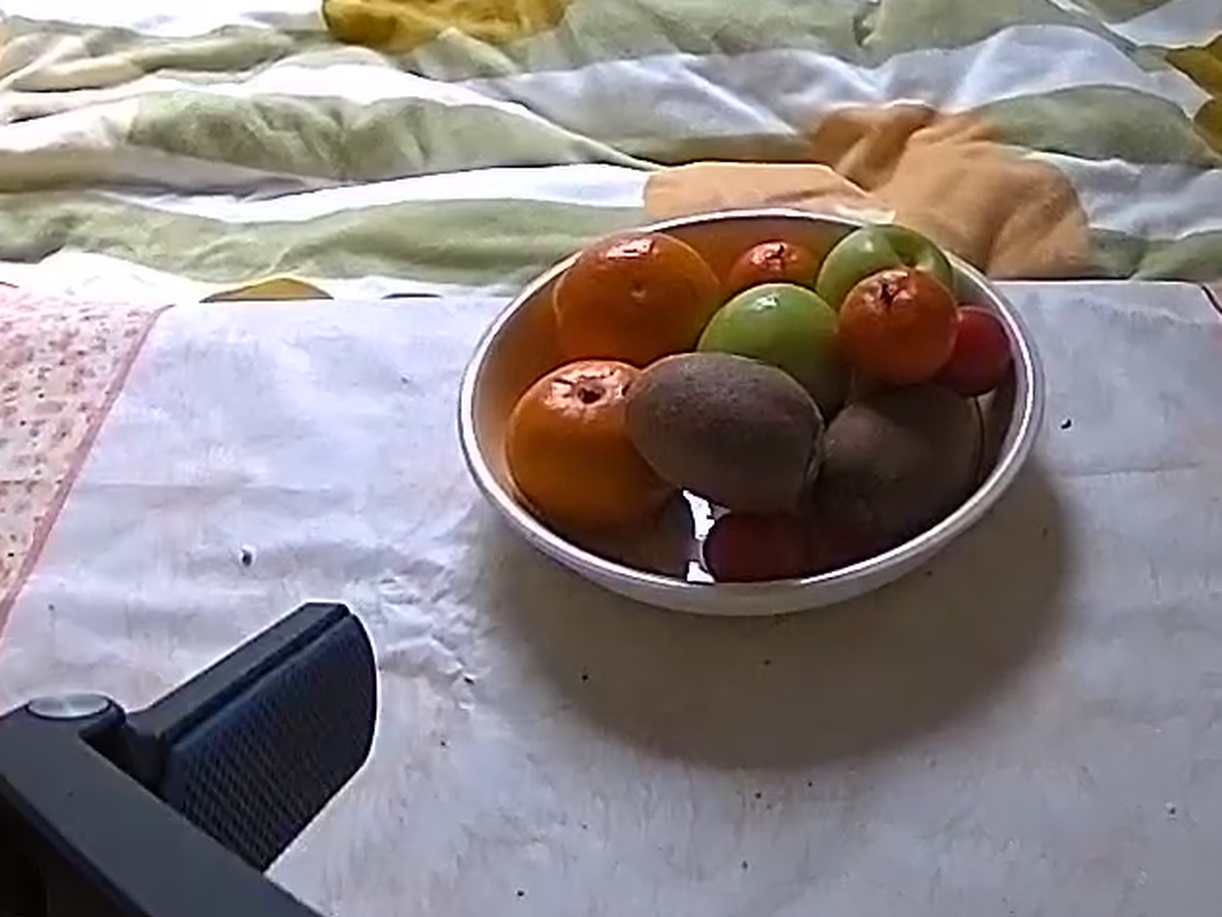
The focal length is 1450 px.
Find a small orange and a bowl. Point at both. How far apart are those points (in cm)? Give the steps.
Small orange: at (634, 298), depth ≈ 50.7 cm
Bowl: at (657, 568), depth ≈ 46.4 cm
Difference across the image ≈ 8.9 cm
Depth difference = 50.7 − 46.4 = 4.3 cm
Straight-line distance = √(difference across the image² + depth difference²) = √(8.9² + 4.3²) = 9.9 cm
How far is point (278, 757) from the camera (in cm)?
10.9
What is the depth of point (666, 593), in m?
0.42
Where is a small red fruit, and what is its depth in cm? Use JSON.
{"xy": [977, 367], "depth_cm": 49.9}
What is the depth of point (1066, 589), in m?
0.46
